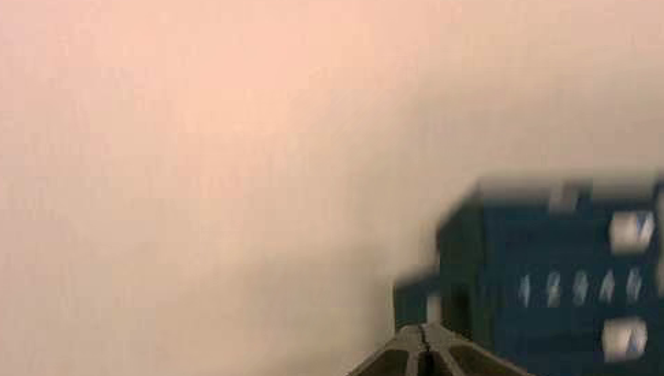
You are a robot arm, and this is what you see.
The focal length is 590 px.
> I need to know: is the spot at pixel 17,274 over 26 cm from the camera?
Yep.
> From where this photo was taken, how far away is the spot at pixel 279,264?
The spot at pixel 279,264 has a depth from the camera of 34.7 cm.
> Please determine how far apart the spot at pixel 534,25 and the spot at pixel 279,264 are.
Straight-line distance, the spot at pixel 534,25 to the spot at pixel 279,264: 22.6 cm.
> How far is the spot at pixel 29,244 from me, looking through this camera?
In camera coordinates, the spot at pixel 29,244 has a depth of 34.9 cm.
> Distance of the spot at pixel 534,25 from the lens?
The range from the camera to the spot at pixel 534,25 is 38.8 cm.
> How far does the spot at pixel 140,99 sit from the spot at pixel 17,274?
The distance of the spot at pixel 17,274 from the spot at pixel 140,99 is about 12.3 cm.
> How far into the scene is the spot at pixel 140,99, counting from the camera?
The estimated depth of the spot at pixel 140,99 from the camera is 37.7 cm.
